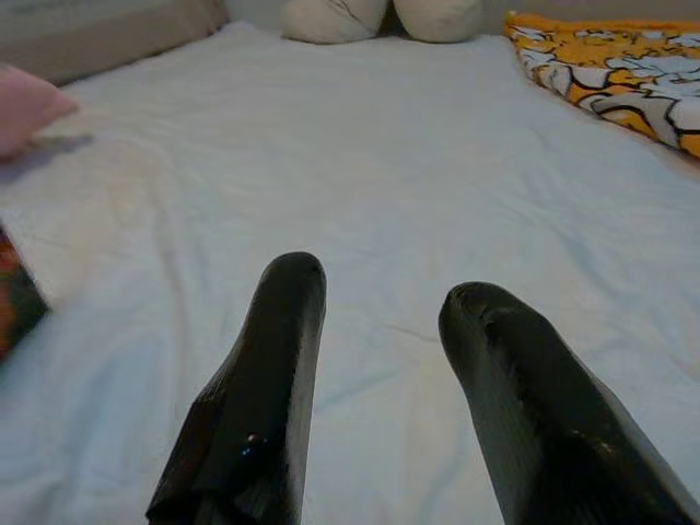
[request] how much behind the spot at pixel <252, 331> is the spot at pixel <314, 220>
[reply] ~33.8 cm
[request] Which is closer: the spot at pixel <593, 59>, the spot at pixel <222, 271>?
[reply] the spot at pixel <222, 271>
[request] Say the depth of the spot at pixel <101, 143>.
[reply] ~53.9 cm
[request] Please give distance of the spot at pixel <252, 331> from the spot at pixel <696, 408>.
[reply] ~28.8 cm
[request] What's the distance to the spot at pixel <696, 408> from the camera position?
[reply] ~24.9 cm
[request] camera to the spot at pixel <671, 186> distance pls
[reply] ~45.4 cm
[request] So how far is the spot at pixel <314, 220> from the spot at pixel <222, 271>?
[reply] ~10.3 cm
